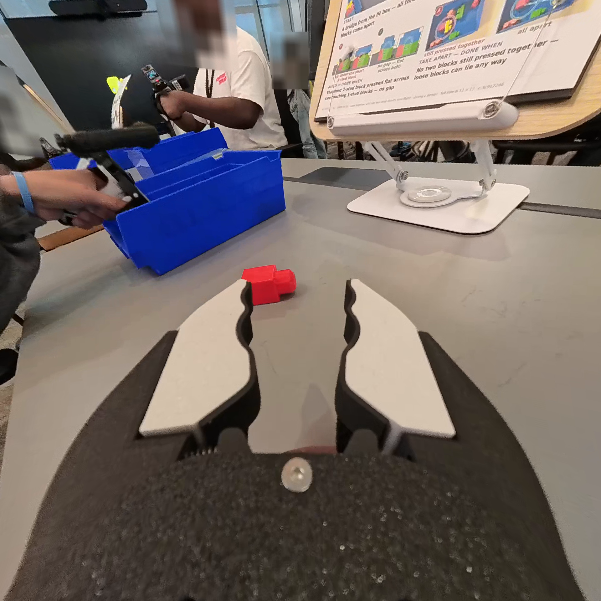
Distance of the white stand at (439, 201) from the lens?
Roughly 14.9 inches from the viewpoint.
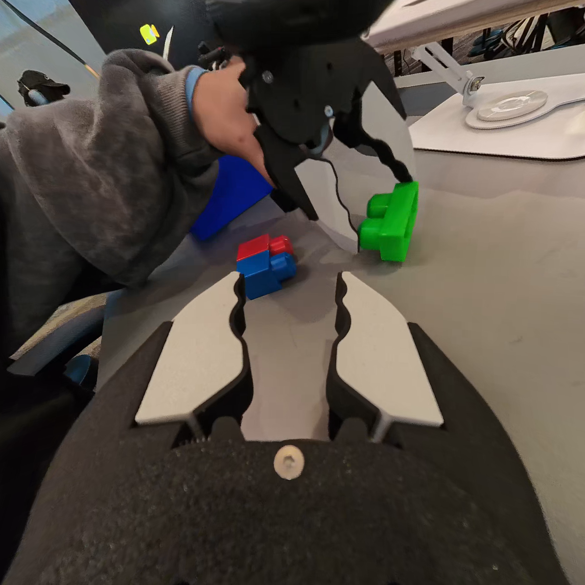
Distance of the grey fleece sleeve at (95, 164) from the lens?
Roughly 8.2 inches from the viewpoint.
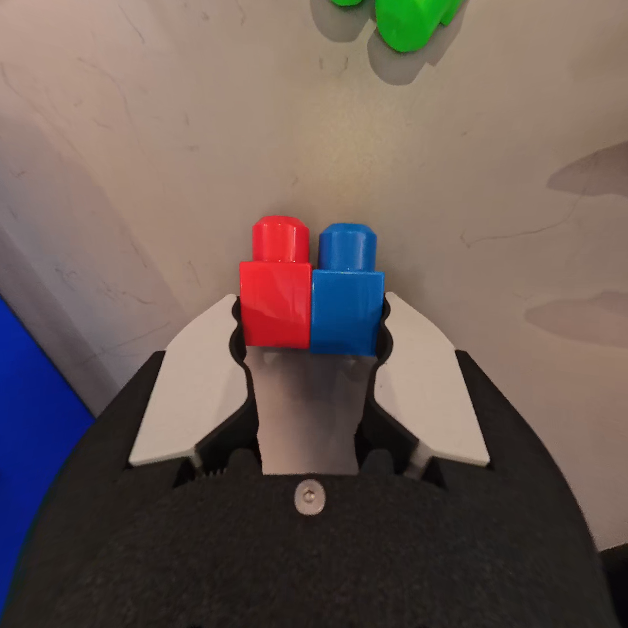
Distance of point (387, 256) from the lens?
Roughly 5.5 inches from the viewpoint.
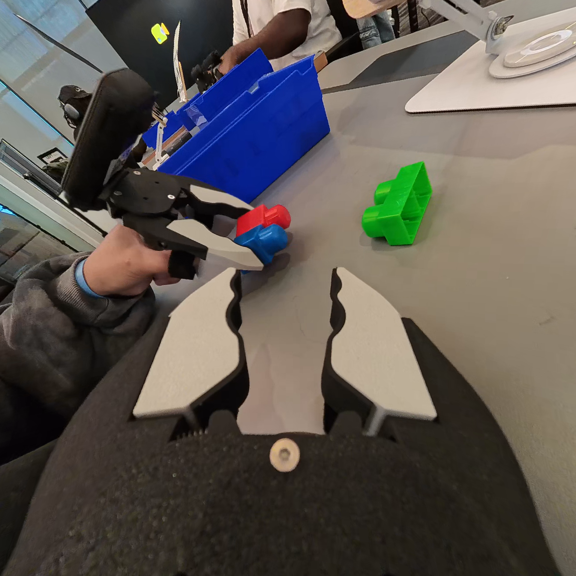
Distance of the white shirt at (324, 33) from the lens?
Roughly 41.0 inches from the viewpoint.
